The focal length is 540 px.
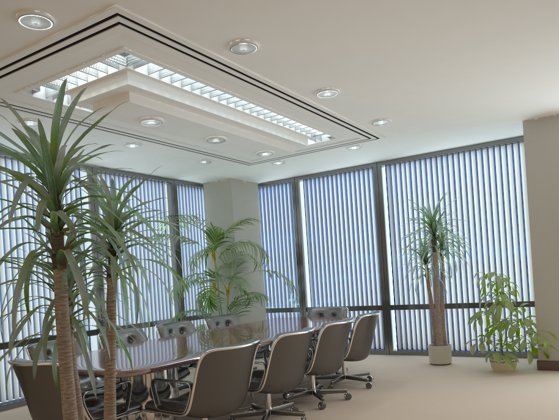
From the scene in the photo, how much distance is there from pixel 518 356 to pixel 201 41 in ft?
19.7

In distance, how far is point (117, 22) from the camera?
11.9 feet

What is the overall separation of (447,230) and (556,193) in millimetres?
1385

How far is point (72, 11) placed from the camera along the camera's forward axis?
3467 mm

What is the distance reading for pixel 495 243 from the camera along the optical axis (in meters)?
7.74

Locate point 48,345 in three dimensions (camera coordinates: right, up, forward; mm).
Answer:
(-2224, -1298, 5054)

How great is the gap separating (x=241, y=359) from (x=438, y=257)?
151 inches

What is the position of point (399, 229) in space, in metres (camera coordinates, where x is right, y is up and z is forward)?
(1.89, -0.31, 8.55)

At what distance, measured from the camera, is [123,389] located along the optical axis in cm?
454

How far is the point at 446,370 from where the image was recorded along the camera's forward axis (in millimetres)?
6731

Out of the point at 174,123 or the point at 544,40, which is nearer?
the point at 544,40

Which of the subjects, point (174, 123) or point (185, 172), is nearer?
point (174, 123)

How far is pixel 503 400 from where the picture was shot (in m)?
5.08

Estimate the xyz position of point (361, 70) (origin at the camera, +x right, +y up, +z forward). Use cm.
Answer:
(70, 117, 478)

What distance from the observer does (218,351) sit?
12.4ft

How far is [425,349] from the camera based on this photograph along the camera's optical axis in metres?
8.16

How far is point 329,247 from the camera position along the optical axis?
913 cm

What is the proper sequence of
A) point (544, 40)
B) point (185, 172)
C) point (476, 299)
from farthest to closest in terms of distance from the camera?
point (185, 172) → point (476, 299) → point (544, 40)

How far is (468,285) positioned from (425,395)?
2.86 m

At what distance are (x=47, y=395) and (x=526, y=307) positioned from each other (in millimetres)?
6247

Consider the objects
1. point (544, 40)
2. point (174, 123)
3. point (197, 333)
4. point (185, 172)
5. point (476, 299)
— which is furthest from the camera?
point (185, 172)

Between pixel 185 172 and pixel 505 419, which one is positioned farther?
pixel 185 172

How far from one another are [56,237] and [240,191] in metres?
7.47
